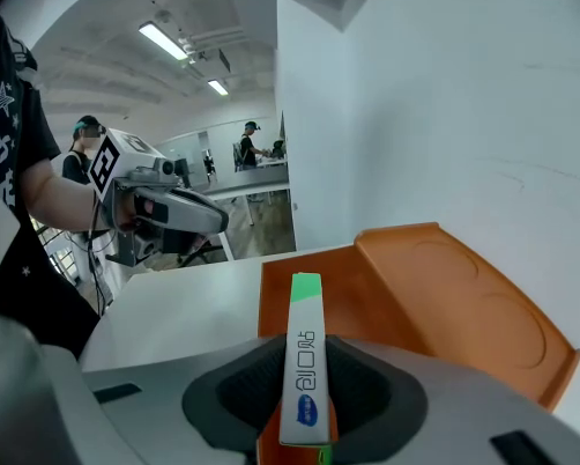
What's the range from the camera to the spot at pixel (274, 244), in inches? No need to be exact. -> 81 inches
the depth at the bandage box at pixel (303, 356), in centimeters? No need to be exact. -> 9 centimeters
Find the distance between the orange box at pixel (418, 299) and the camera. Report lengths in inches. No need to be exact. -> 5 inches
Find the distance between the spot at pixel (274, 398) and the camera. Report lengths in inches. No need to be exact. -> 3 inches
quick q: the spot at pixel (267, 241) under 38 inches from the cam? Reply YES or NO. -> NO
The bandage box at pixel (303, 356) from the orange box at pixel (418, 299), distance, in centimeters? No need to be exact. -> 13 centimeters
